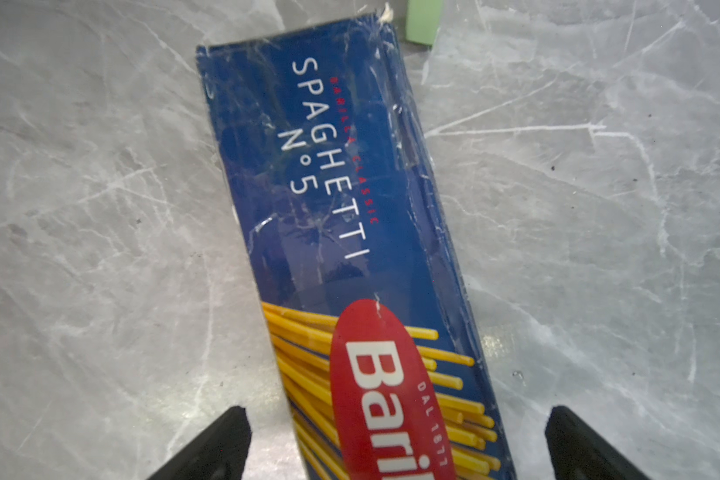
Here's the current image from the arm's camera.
right of the claw: the Barilla box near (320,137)?
[A] Yes
[B] No
Answer: B
how far is the Barilla box in front of gripper along the direction its pointing
[A] 1.7 in
[B] 3.7 in
[C] 8.1 in
Answer: A
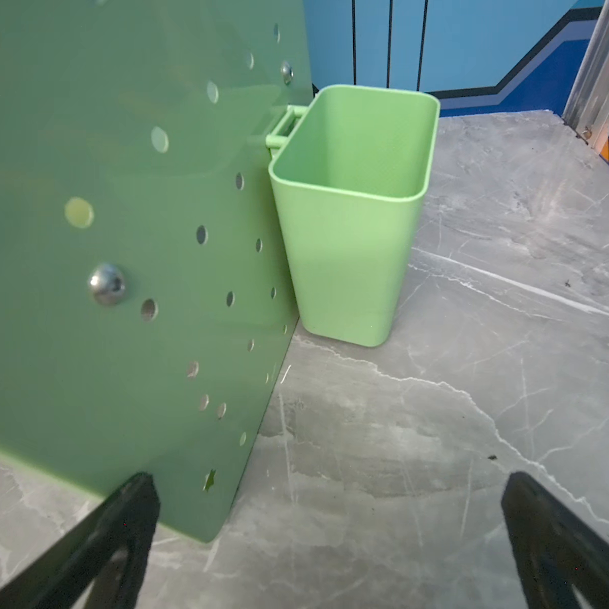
right of the claw: the small green bin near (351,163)?
[A] No
[B] Yes
Answer: B
how far is the small green bin in front of gripper along the direction its pointing
[A] 3.6 in
[B] 6.0 in
Answer: B
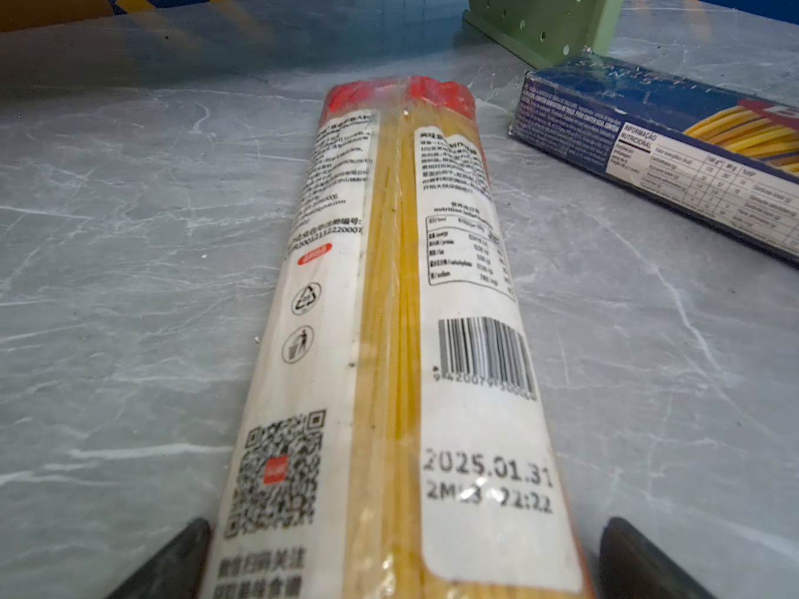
right of the claw: the box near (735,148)?
[A] Yes
[B] No
Answer: A
how far is the box in front of gripper along the direction its pointing
[A] 15.3 in
[B] 4.4 in
[C] 10.1 in
[D] 6.7 in
Answer: B
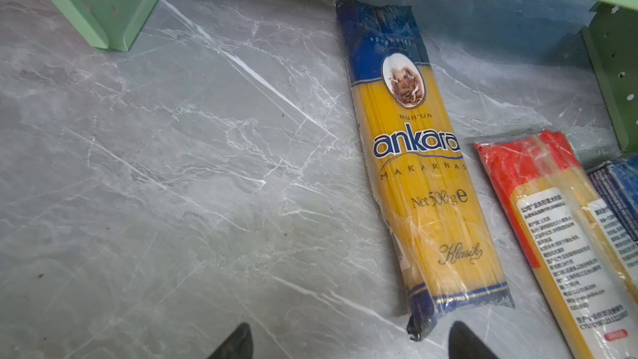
right of the claw: the yellow pasta pack near (422,188)?
[A] No
[B] Yes
Answer: B
how far is the yellow pasta pack near (422,188) in front of gripper along the direction its pointing
[A] 3.8 in
[B] 1.7 in
[C] 0.4 in
[D] 0.8 in
Answer: A
